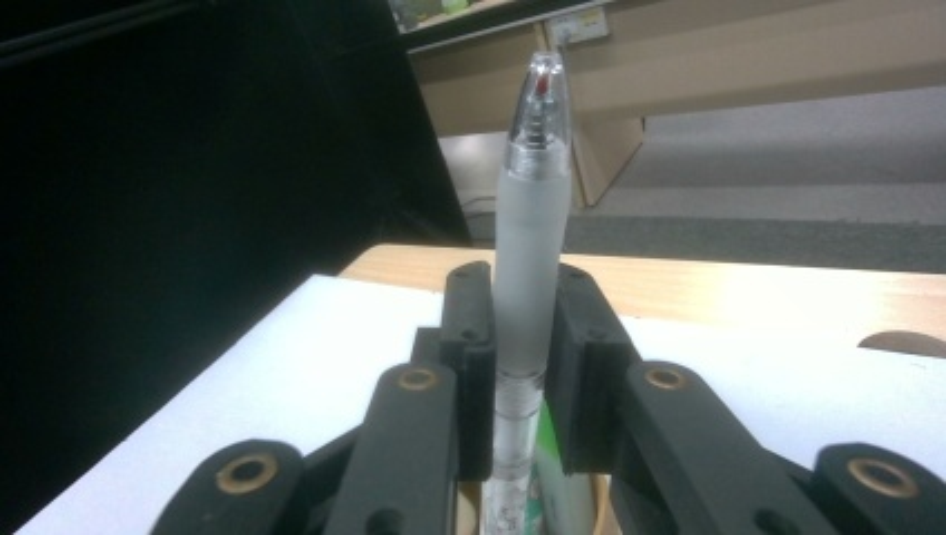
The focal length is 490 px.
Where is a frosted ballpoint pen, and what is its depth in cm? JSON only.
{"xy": [534, 199], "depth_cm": 7.6}
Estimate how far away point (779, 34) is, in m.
1.227
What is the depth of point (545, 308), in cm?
8.7
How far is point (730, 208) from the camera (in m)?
1.607
